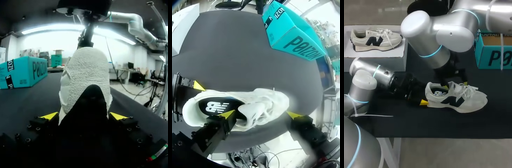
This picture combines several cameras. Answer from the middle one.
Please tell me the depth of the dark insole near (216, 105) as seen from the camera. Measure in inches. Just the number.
6.0

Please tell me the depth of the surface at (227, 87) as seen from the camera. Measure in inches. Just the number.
8.4

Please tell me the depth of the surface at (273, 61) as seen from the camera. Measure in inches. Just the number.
11.6

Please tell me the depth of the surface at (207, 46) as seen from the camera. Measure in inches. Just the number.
7.9

